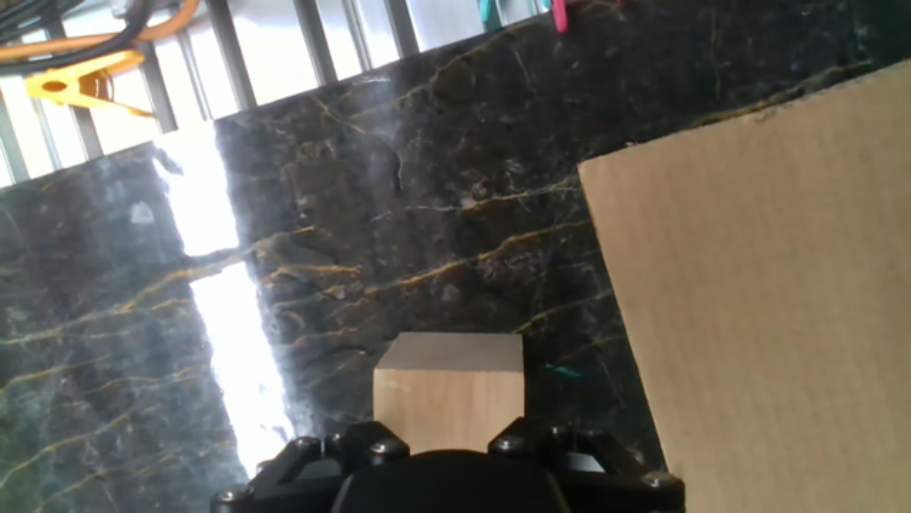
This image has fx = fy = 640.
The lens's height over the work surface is 29.7 centimeters.
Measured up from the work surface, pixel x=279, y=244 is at 0.0 centimeters.
